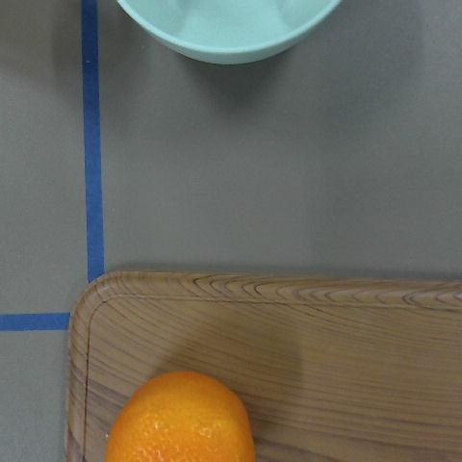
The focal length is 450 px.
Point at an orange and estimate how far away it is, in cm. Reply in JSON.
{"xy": [179, 419], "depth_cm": 19.9}
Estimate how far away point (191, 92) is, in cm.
26.8
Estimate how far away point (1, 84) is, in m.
0.274
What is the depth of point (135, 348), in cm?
24.9
